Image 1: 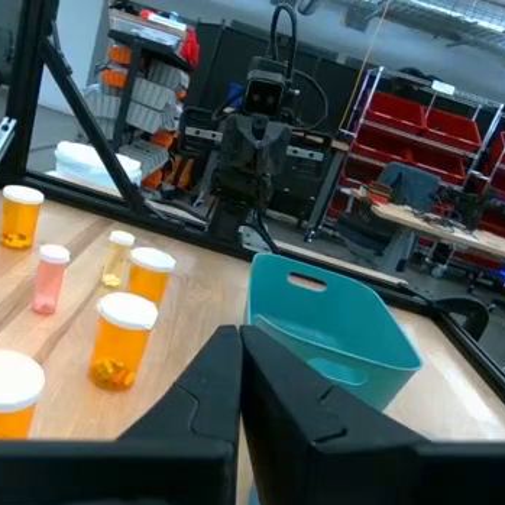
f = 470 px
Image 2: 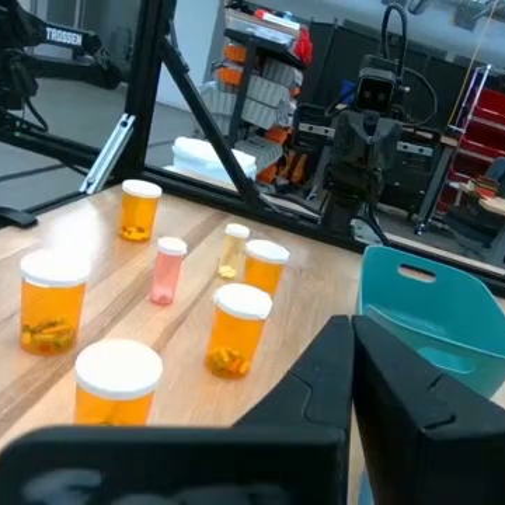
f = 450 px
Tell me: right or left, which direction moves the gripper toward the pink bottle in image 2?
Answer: left
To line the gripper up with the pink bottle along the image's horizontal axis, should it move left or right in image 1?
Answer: left
